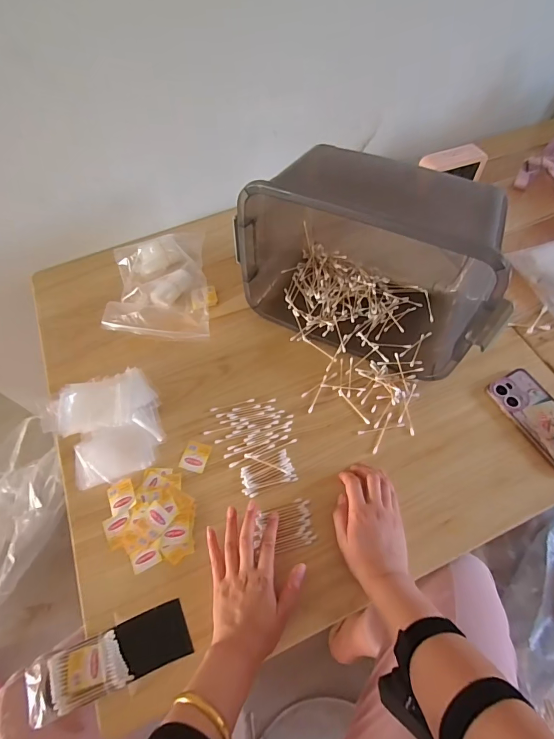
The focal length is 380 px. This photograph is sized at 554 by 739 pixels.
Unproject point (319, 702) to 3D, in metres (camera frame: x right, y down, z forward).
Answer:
(0.087, 0.687, 0.783)

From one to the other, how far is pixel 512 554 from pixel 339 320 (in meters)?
0.638

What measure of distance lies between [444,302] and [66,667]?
75.0cm

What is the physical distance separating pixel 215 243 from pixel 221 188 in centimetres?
11.6

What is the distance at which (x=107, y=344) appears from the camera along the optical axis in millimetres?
672

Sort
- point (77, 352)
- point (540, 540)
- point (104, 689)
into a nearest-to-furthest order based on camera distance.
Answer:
point (104, 689) → point (77, 352) → point (540, 540)

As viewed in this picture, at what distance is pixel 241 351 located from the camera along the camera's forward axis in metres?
0.667

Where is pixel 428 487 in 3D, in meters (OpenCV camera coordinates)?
(0.217, 0.169, 0.543)

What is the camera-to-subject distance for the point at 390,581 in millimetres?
436

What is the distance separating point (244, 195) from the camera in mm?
516

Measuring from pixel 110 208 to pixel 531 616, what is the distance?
3.618 feet

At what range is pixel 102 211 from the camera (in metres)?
0.737

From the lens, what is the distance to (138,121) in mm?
665

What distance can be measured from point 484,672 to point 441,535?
20.8 centimetres

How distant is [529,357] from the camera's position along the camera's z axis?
63.8 centimetres

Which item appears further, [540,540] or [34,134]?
[540,540]

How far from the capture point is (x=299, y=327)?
661 mm

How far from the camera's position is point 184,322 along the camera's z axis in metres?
0.673

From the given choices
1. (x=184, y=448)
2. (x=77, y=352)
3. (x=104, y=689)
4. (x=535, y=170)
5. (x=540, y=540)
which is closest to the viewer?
(x=104, y=689)

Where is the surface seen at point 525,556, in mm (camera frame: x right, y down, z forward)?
(500, 378, 765)

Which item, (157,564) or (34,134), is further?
(34,134)

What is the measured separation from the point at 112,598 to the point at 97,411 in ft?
0.853

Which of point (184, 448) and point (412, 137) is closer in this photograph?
point (184, 448)
